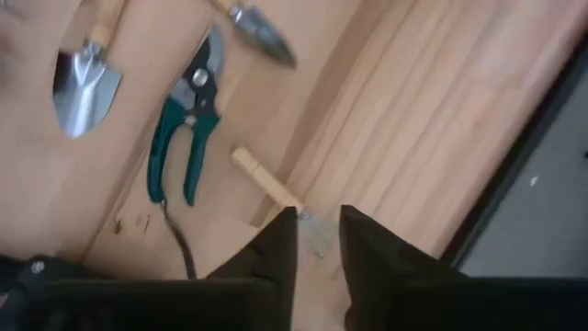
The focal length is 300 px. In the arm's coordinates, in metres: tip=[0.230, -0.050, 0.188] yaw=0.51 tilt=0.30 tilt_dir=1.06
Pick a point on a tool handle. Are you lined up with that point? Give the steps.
Tool handle: at (172, 118)
Going straight down, the gripper lands at: (250, 145)
Error right in the picture ≈ -0.071 m
Error up in the picture ≈ 0.029 m
Picture right, in the arm's axes = (cos(yaw), sin(yaw)) = (cos(0.51), sin(0.51)) = (0.873, 0.488)
Picture up, in the arm's axes = (-sin(yaw), cos(yaw)) = (-0.488, 0.873)
Move = error right × picture right + error up × picture up = -0.071 × (0.873, 0.488) + 0.029 × (-0.488, 0.873) = (-0.076, -0.009) m
Goal = tip + move = (0.230, -0.050) + (-0.076, -0.009) = (0.154, -0.059) m
Distance to move = √((-0.076)² + (-0.009)²) = 0.077 m
Lined up (within 0.02 m)? 0.077 ≥ 0.02, so no
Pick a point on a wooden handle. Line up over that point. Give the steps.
Wooden handle: at (274, 188)
Going straight down, the gripper lands at: (250, 145)
Error right in the picture ≈ 0.022 m
Error up in the picture ≈ -0.043 m
Picture right, in the arm's axes = (cos(yaw), sin(yaw)) = (cos(0.51), sin(0.51)) = (0.873, 0.488)
Picture up, in the arm's axes = (-sin(yaw), cos(yaw)) = (-0.488, 0.873)
Move = error right × picture right + error up × picture up = 0.022 × (0.873, 0.488) + (-0.043) × (-0.488, 0.873) = (0.040, -0.027) m
Goal = tip + move = (0.230, -0.050) + (0.040, -0.027) = (0.270, -0.077) m
Distance to move = √(0.040² + (-0.027)²) = 0.048 m
Lined up before moving (within 0.02 m)? 0.048 ≥ 0.02, so no
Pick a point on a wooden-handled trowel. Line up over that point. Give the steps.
Wooden-handled trowel: at (86, 81)
Going straight down, the gripper lands at: (250, 145)
Error right in the picture ≈ -0.136 m
Error up in the picture ≈ 0.060 m
Picture right, in the arm's axes = (cos(yaw), sin(yaw)) = (cos(0.51), sin(0.51)) = (0.873, 0.488)
Picture up, in the arm's axes = (-sin(yaw), cos(yaw)) = (-0.488, 0.873)
Move = error right × picture right + error up × picture up = -0.136 × (0.873, 0.488) + 0.060 × (-0.488, 0.873) = (-0.148, -0.014) m
Goal = tip + move = (0.230, -0.050) + (-0.148, -0.014) = (0.082, -0.064) m
Distance to move = √((-0.148)² + (-0.014)²) = 0.149 m
Lined up before moving (within 0.02 m)? 0.149 ≥ 0.02, so no
